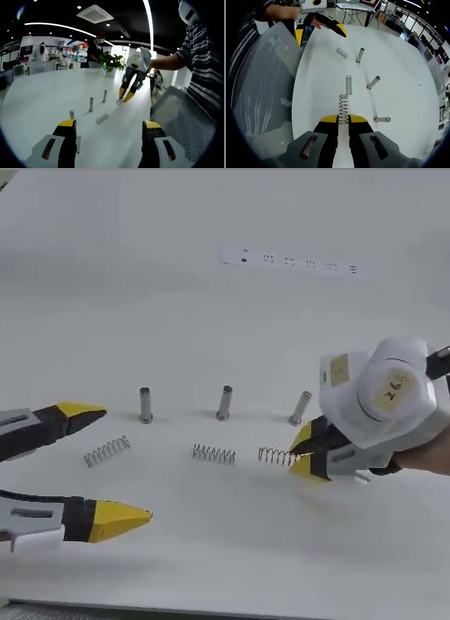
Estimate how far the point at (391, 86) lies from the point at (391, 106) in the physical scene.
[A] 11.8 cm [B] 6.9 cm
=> [B] 6.9 cm
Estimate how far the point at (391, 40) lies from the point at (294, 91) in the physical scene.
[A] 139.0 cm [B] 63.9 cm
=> [B] 63.9 cm
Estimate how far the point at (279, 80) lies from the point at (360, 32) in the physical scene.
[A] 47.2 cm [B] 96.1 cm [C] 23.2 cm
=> [A] 47.2 cm
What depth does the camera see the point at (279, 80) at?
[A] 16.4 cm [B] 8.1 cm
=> [A] 16.4 cm
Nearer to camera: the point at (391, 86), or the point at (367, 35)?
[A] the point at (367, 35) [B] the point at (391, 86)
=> [B] the point at (391, 86)
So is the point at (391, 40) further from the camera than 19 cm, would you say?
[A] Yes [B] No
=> [A] Yes
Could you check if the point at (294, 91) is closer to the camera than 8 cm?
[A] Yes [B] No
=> [B] No
